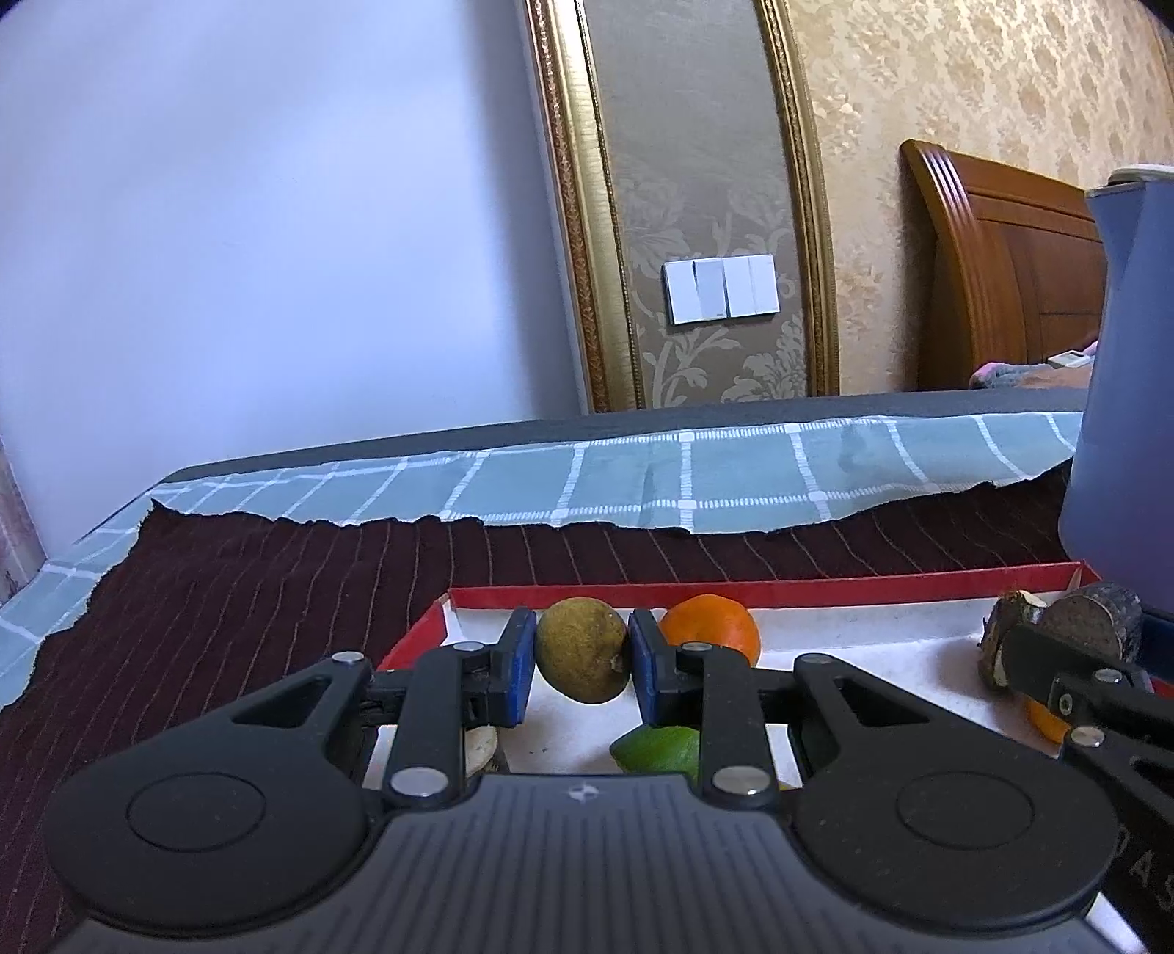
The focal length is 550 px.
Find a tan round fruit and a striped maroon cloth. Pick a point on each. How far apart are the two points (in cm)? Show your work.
Tan round fruit: at (580, 647), depth ≈ 13.5 cm
Striped maroon cloth: at (213, 607), depth ≈ 31.9 cm
Offset in the image plane ≈ 26.3 cm
Depth offset = 31.9 - 13.5 = 18.4 cm
Total distance = sqrt(offset in the image plane^2 + depth offset^2) = sqrt(26.3^2 + 18.4^2) = 32.1 cm
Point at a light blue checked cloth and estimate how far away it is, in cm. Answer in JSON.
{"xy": [768, 475], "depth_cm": 38.9}
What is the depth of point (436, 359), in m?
0.82
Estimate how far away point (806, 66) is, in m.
0.66
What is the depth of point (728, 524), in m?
0.34
